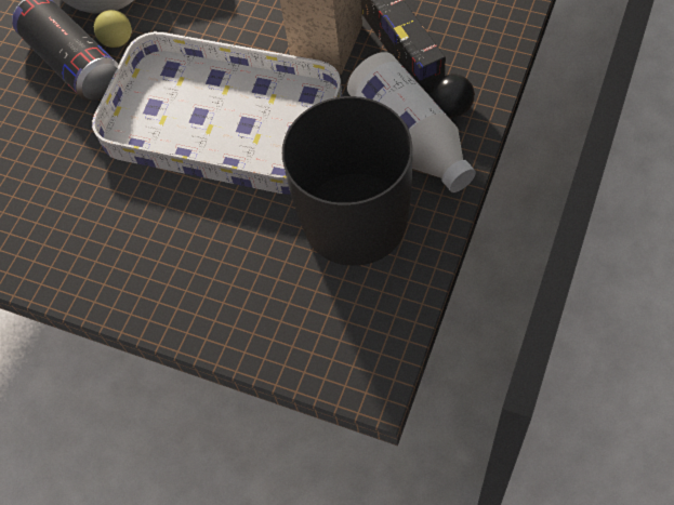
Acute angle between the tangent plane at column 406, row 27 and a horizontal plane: 0°
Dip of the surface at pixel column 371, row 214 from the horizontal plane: 89°
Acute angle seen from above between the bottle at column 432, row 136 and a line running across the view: 57°
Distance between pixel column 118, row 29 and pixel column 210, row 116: 144 mm
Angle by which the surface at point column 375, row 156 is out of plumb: 4°
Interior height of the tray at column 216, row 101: 28 mm
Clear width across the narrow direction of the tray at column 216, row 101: 143 mm
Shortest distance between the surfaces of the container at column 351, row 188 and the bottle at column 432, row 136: 17 mm
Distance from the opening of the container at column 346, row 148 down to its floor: 114 mm
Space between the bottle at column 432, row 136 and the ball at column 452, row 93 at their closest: 6 mm
